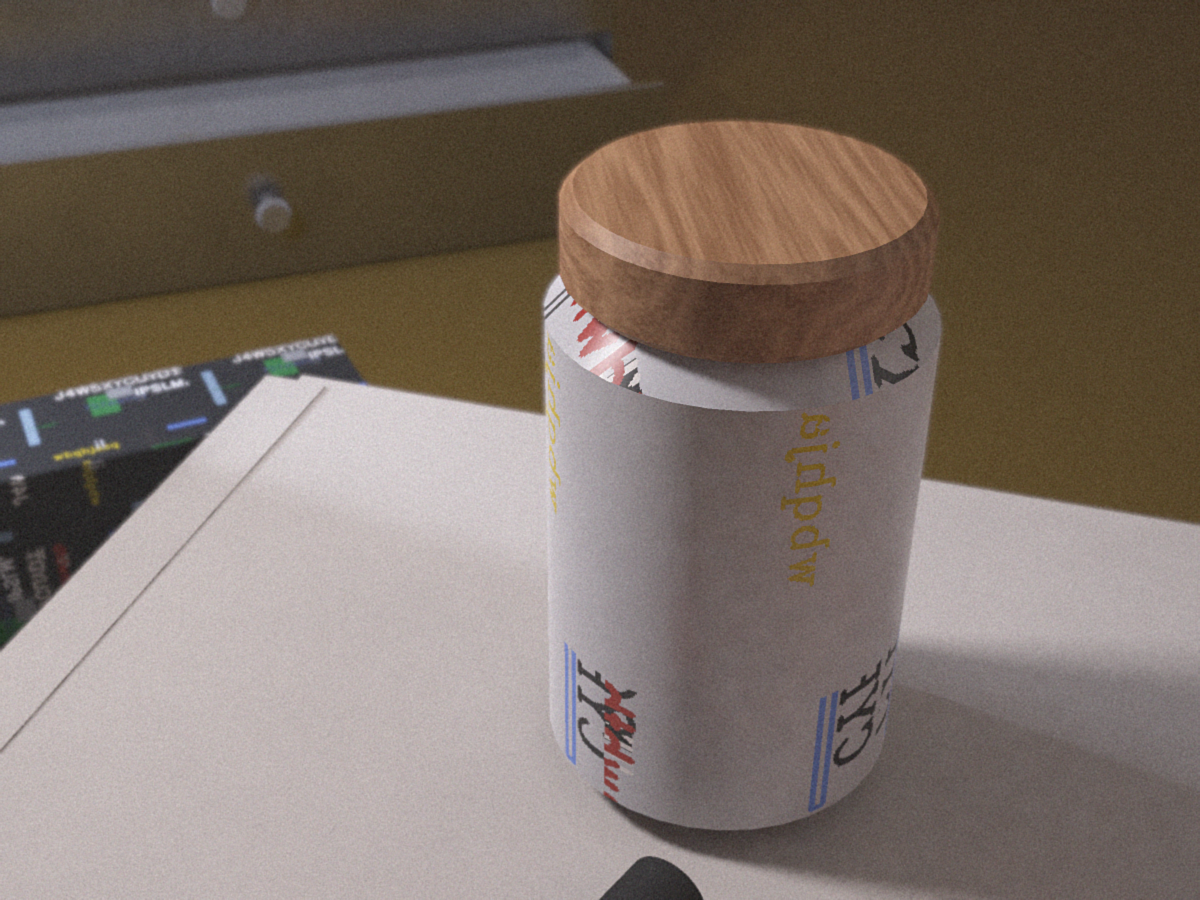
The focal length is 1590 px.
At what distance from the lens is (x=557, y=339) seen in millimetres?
233

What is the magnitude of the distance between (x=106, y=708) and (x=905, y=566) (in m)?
0.148

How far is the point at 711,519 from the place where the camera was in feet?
0.745

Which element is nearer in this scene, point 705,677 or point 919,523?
point 705,677

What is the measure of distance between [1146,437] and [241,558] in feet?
3.091

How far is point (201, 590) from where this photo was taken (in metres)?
0.322

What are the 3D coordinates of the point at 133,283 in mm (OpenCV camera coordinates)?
(-382, -136, 1302)

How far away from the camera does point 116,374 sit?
1214mm

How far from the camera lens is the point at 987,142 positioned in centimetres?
161.9

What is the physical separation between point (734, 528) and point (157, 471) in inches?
17.18

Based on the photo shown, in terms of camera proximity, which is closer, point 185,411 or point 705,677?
point 705,677

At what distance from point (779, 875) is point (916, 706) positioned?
0.050 metres

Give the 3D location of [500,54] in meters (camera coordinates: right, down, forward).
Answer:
(-0.095, -0.378, 1.519)

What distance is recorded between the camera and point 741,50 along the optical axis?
6.075 ft

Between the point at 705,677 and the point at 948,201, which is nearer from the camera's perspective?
the point at 705,677

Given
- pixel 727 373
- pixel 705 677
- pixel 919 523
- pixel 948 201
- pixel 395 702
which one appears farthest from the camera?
pixel 948 201

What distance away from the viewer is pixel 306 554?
333mm

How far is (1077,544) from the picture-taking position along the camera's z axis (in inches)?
13.29

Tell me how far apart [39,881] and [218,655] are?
59mm

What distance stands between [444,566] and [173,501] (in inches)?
2.56

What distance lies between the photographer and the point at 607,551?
0.239 m

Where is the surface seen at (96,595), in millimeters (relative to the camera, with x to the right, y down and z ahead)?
(-101, 29, 320)

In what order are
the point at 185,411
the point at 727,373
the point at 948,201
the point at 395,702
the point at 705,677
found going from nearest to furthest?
the point at 727,373 → the point at 705,677 → the point at 395,702 → the point at 185,411 → the point at 948,201
